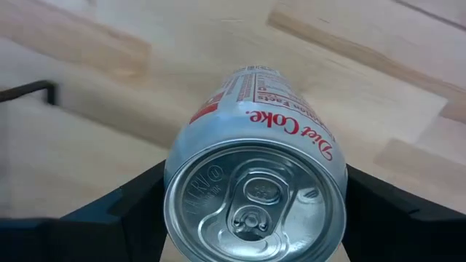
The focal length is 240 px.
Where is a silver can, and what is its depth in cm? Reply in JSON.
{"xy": [256, 177], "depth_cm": 7.1}
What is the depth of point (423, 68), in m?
0.18
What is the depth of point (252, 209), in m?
0.07
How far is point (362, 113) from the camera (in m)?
0.20
